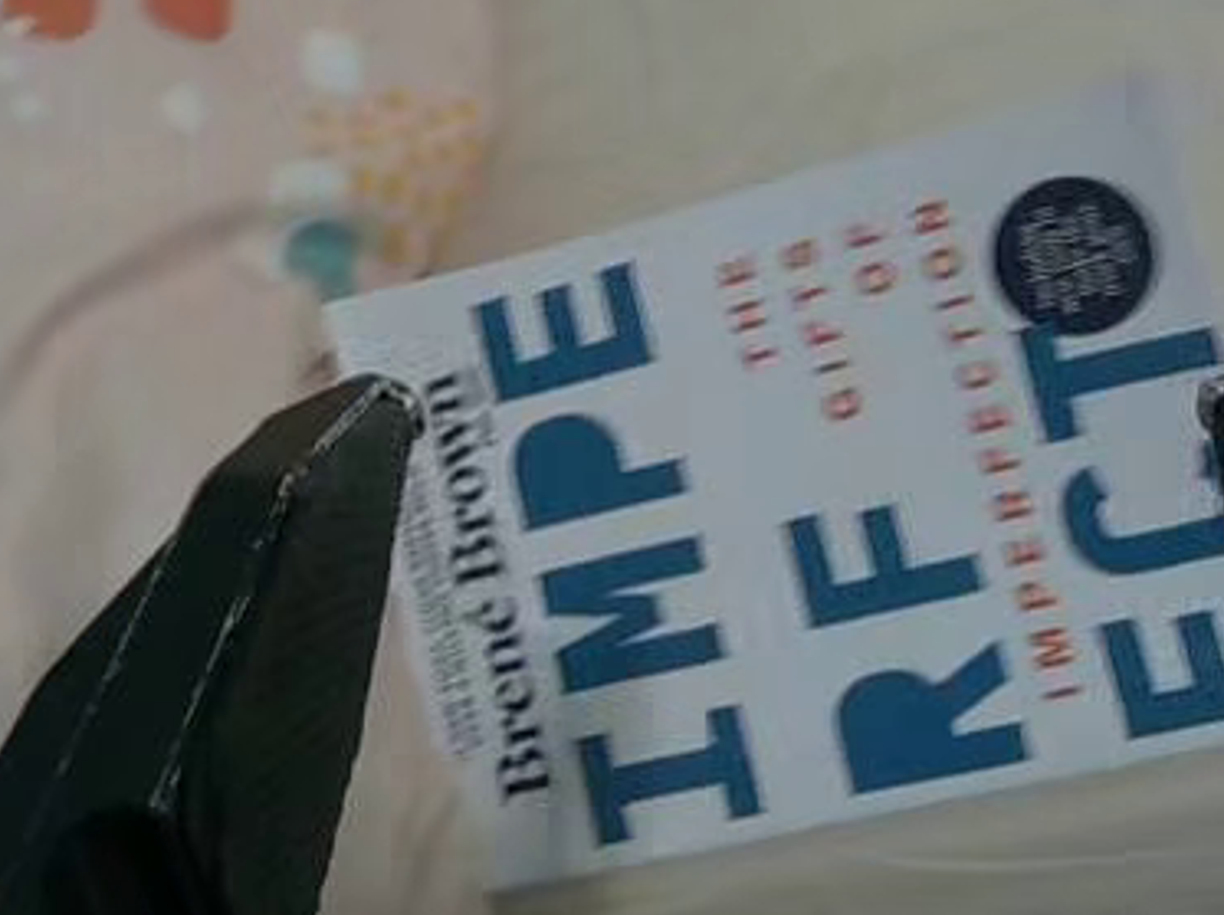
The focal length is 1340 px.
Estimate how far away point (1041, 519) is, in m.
0.296
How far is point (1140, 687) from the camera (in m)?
0.291
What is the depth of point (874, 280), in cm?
30.5
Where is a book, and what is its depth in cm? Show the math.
Position in the image: (812, 519)
Endpoints: (745, 192), (894, 811)
Apparent size = √((894 - 745)² + (811 - 192)²) = 637 px
Actual size ≈ 14.5 cm
Depth = focal length × actual size / apparent size = 1340 × 14.5 / 637 = 30.5 cm
